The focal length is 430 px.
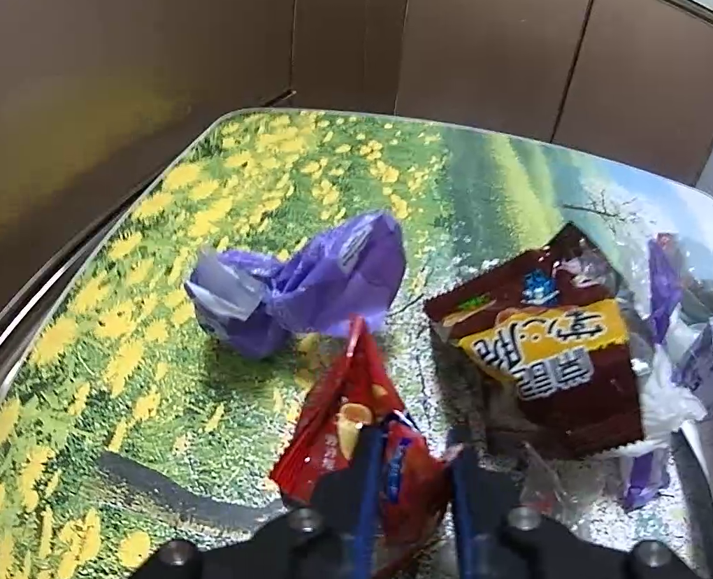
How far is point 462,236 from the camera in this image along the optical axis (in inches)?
10.65

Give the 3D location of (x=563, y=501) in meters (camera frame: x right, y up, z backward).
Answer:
(0.082, -0.085, -0.143)

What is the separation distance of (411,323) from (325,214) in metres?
0.107

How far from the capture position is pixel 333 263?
16.6cm

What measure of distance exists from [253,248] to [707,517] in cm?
28.7

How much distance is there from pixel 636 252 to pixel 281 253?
255 millimetres

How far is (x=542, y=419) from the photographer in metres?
0.127

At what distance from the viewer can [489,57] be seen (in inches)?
37.65

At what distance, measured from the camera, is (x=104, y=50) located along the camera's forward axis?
26.0 cm

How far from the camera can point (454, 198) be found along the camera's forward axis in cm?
30.5

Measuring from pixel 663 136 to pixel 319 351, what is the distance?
115.9 centimetres

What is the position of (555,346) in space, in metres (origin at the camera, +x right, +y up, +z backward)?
(0.064, -0.018, -0.127)

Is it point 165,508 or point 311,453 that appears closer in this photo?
point 311,453

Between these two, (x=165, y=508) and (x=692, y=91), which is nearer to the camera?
(x=165, y=508)

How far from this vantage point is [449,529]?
0.138 m

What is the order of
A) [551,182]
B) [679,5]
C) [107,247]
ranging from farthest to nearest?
1. [679,5]
2. [551,182]
3. [107,247]

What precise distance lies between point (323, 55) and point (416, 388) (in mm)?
630

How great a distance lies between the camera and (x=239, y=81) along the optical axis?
1.504 feet

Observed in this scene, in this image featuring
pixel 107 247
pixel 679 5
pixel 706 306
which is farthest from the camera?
pixel 679 5

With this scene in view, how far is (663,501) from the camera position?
0.137 m

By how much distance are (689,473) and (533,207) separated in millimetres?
221

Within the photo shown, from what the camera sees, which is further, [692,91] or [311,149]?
[692,91]

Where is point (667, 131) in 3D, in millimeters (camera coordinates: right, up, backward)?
(802, 449, -866)
